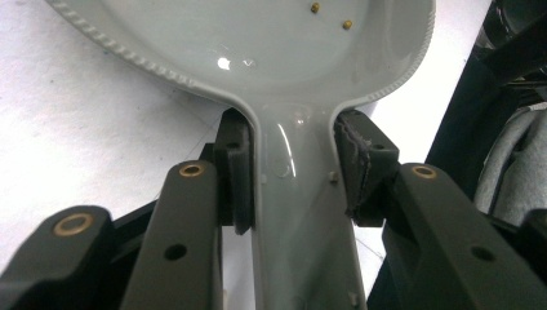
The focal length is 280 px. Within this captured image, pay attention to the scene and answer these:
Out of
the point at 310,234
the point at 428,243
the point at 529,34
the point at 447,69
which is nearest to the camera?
the point at 428,243

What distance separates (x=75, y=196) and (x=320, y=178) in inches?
3.36

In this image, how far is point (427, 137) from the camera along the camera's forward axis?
0.164m

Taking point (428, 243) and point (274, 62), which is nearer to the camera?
point (428, 243)

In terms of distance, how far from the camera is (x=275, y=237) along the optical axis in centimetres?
8.2

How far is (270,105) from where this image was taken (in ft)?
0.339

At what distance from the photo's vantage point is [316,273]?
0.251ft

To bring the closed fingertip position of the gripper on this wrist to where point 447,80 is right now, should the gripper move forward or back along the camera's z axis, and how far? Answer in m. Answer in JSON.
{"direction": "forward", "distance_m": 0.071}

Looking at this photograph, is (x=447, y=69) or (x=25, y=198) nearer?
(x=25, y=198)

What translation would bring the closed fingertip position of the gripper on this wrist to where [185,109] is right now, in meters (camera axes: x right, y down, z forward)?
(-0.042, -0.015, 0.010)

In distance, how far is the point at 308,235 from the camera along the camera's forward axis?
83mm

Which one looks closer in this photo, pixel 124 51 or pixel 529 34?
pixel 124 51

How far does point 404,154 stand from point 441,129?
16.9cm

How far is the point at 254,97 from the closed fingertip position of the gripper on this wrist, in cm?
2.2

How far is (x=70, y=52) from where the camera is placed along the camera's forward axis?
106mm

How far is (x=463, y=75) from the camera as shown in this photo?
0.320 m

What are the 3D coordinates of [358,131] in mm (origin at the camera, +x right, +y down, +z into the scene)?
(27, -8, 90)

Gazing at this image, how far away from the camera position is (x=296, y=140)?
0.317 feet

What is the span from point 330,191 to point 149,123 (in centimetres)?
7.5

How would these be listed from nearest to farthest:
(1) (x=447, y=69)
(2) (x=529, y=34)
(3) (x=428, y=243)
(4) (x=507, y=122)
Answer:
(3) (x=428, y=243), (1) (x=447, y=69), (4) (x=507, y=122), (2) (x=529, y=34)

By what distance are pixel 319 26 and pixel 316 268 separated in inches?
4.60

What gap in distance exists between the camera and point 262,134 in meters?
0.095

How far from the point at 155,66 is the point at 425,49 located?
116 millimetres

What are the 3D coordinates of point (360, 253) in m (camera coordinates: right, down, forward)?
(0.042, 0.048, 0.135)

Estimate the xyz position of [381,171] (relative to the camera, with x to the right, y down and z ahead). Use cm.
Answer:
(3.1, 0.5, 8.0)

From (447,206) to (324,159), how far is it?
1.53 inches

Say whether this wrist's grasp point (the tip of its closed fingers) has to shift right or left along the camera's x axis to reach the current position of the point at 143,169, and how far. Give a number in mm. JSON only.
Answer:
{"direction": "left", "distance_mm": 55}
